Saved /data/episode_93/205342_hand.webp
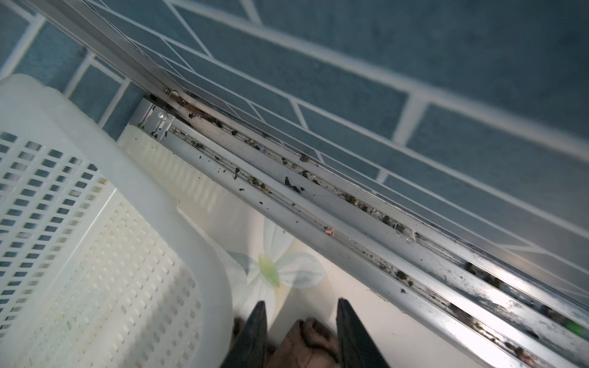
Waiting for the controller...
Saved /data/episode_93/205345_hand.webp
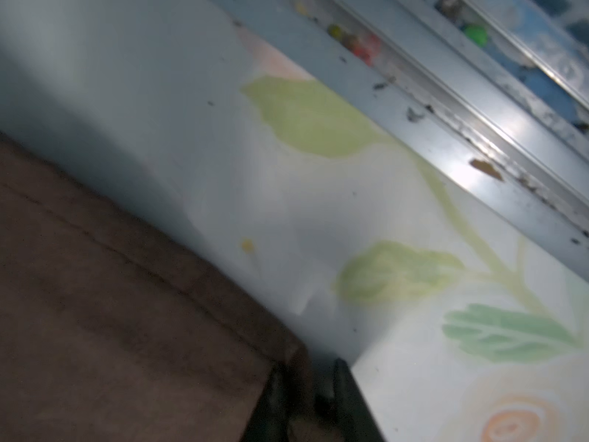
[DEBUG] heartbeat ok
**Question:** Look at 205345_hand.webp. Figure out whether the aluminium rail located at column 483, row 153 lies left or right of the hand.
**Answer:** Right

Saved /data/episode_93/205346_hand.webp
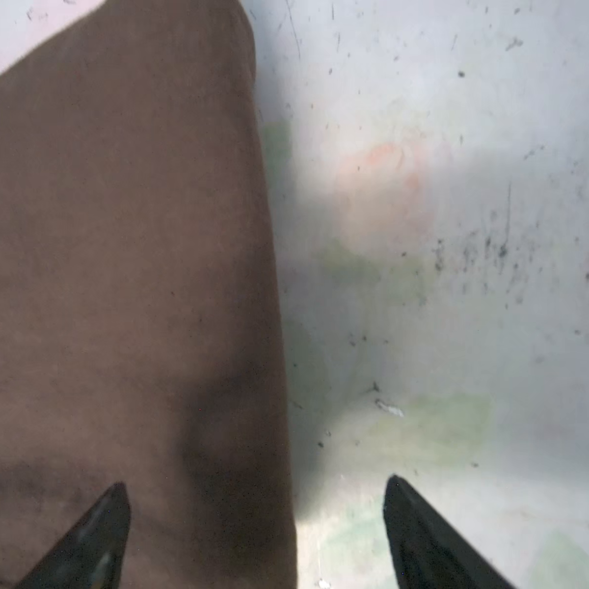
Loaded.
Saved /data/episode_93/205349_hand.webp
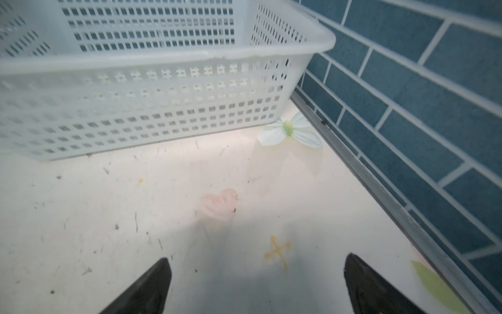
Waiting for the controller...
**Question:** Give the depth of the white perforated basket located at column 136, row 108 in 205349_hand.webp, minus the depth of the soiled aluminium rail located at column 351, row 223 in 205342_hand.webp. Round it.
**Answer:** -6 cm

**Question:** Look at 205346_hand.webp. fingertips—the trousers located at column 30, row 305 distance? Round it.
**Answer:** 12 cm

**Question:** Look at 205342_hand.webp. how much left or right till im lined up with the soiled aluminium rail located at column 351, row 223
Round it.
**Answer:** Right 6 cm

